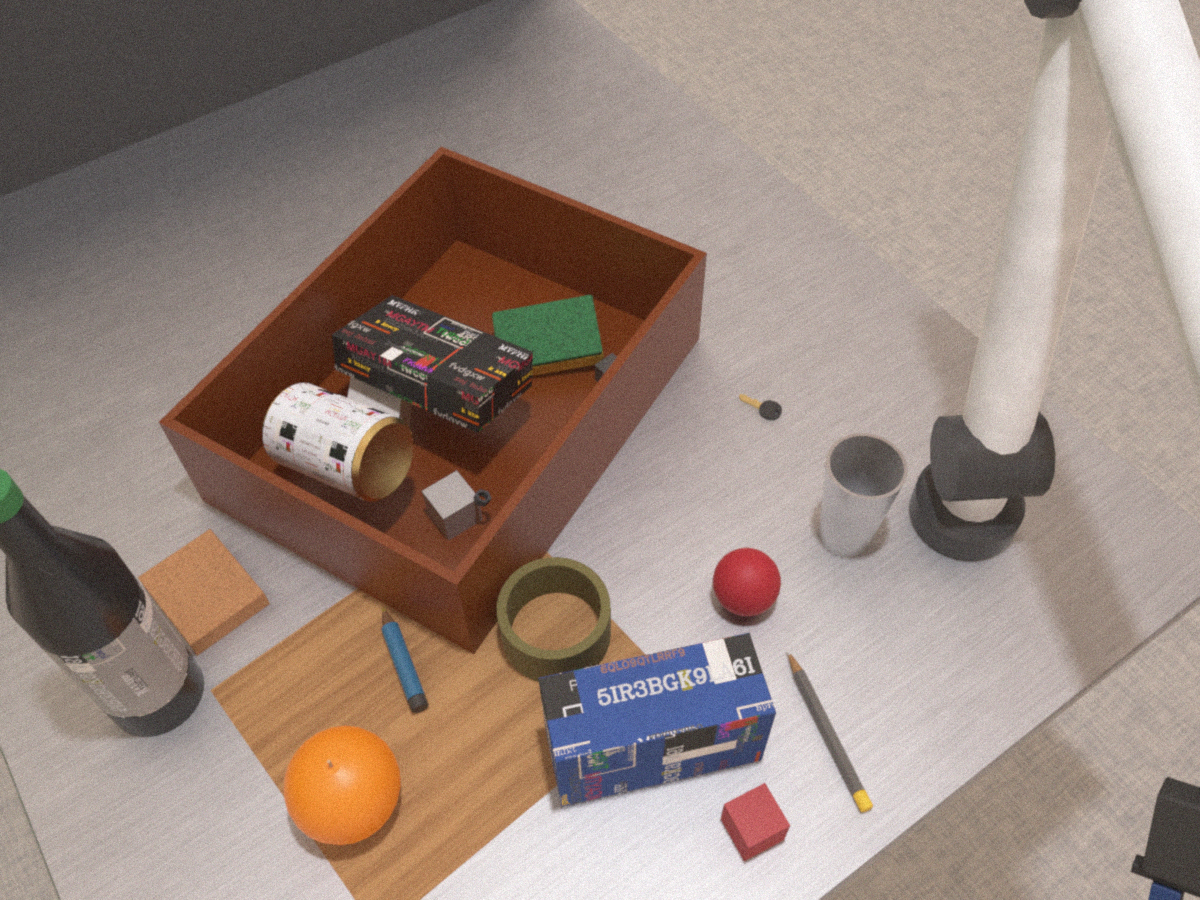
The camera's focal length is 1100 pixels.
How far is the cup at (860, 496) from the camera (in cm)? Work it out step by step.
Physical size ~ 6.0 cm
Edges: (824, 476), (887, 512)
Size in pixels = sqrt((887 - 824)**2 + (512 - 476)**2) = 73 px
Distance = focal length * physical size / size in pixels = 1100 * 6.0 / 73 = 90.4 cm
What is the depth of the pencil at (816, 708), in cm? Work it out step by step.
Physical size ~ 14.0 cm
Edges: (787, 649), (868, 810)
Size in pixels = sqrt((868 - 787)**2 + (810 - 649)**2) = 180 px
Distance = focal length * physical size / size in pixels = 1100 * 14.0 / 180 = 85.6 cm
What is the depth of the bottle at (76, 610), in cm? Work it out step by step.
Physical size ~ 7.5 cm
Edges: (40, 646), (124, 564)
Size in pixels = sqrt((124 - 40)**2 + (646 - 564)**2) = 117 px
Distance = focal length * physical size / size in pixels = 1100 * 7.5 / 117 = 70.5 cm
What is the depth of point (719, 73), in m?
2.57
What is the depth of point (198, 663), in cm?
91.4
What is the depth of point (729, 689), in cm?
79.0
